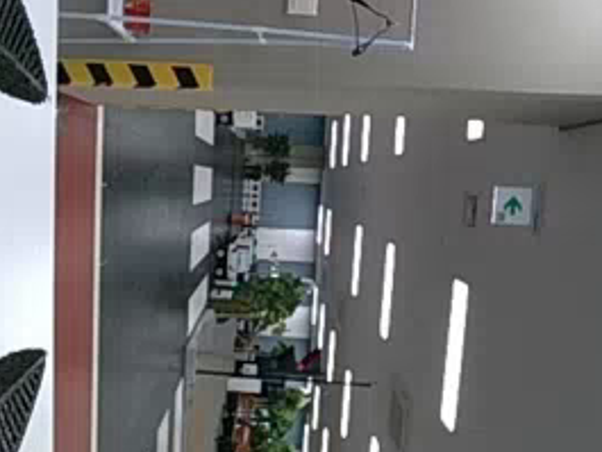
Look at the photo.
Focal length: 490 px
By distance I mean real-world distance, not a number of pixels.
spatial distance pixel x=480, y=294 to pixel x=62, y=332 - 3.00 metres
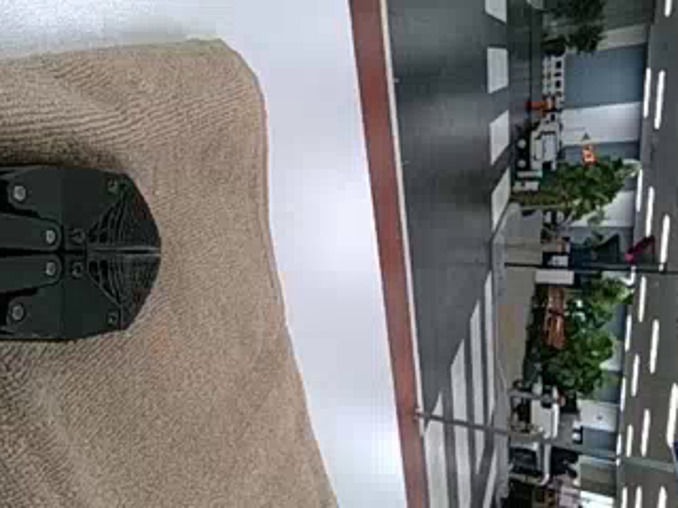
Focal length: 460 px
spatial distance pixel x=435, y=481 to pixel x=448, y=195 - 2.56 metres
